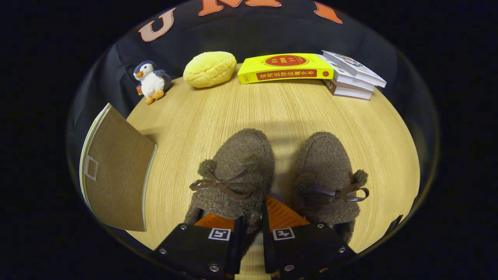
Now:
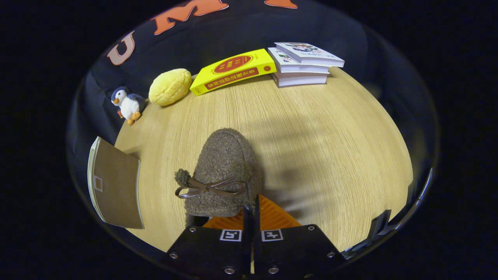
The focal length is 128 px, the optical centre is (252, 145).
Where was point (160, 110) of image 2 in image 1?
[192, 92]
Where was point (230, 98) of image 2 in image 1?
[286, 94]
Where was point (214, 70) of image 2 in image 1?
[266, 62]
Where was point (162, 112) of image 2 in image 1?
[195, 95]
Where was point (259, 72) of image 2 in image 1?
[317, 75]
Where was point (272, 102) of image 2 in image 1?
[331, 107]
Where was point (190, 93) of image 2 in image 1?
[234, 80]
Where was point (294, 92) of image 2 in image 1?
[347, 102]
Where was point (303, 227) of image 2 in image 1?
on the gripper
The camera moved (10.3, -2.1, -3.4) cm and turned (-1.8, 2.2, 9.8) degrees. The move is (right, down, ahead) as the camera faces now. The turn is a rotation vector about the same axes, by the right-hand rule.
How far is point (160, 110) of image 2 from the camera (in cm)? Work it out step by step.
In image 1: (192, 92)
Lens distortion: too large to triangulate
Depth ≈ 36.8 cm
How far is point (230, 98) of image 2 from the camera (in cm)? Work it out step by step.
In image 1: (286, 94)
Lens distortion: too large to triangulate
Depth ≈ 30.5 cm
